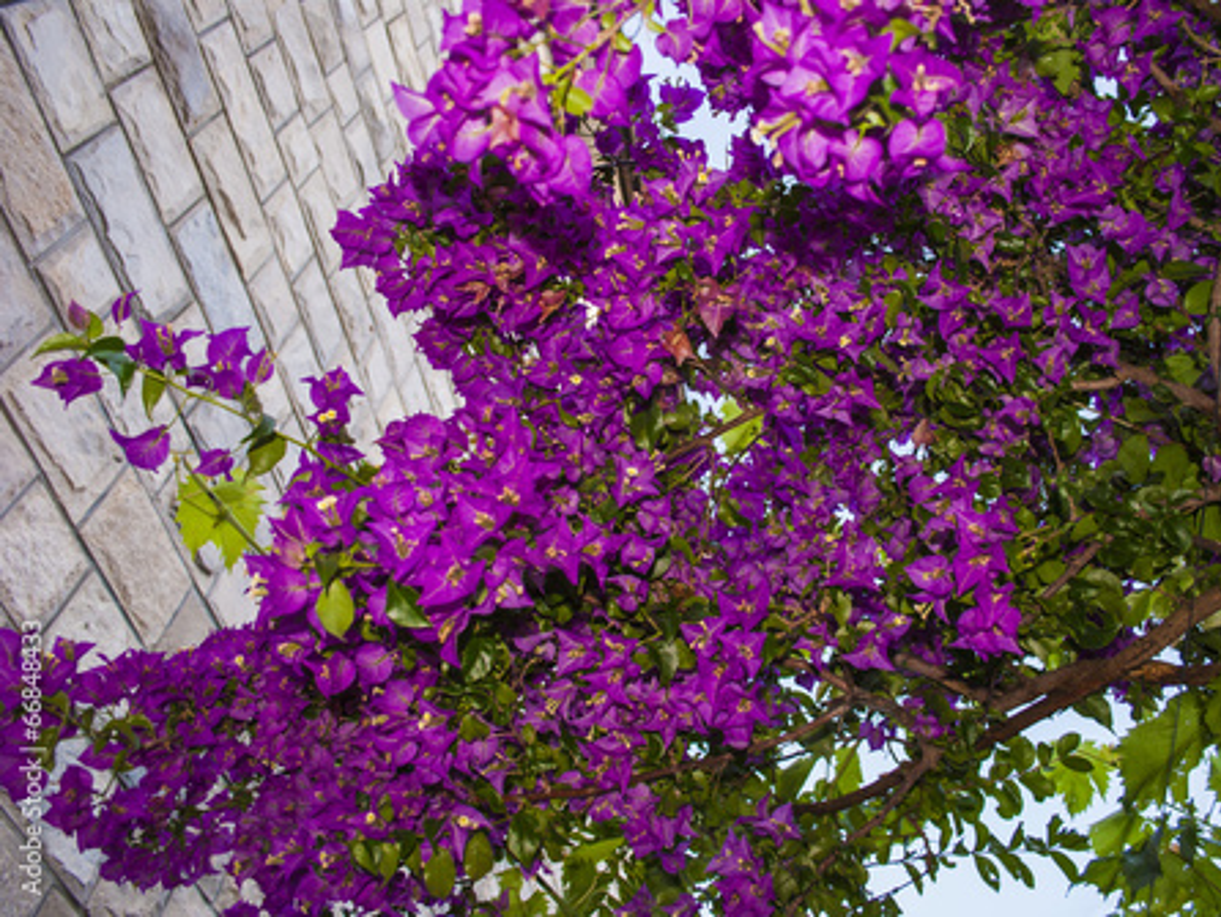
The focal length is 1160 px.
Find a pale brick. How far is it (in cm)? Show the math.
Position in the image: (130, 223)
Opposite edges: (94, 140), (173, 313)
Size in pixels = √((173 − 94)² + (313 − 140)²) = 190 px
Real size ≈ 30.4 cm
Distance from the camera = focal length × real size ÷ size in pixels = 1160 × 30.4 ÷ 190 = 185.6 cm
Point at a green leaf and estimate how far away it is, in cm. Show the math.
Position in the image: (220, 515)
Opposite edges: (179, 502), (255, 526)
Size in pixels = √((255 − 179)² + (526 − 502)²) = 80 px
Real size ≈ 8.7 cm
Distance from the camera = focal length × real size ÷ size in pixels = 1160 × 8.7 ÷ 80 = 126.2 cm
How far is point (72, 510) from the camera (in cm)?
168.7
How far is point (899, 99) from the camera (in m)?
0.810
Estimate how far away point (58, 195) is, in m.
1.698
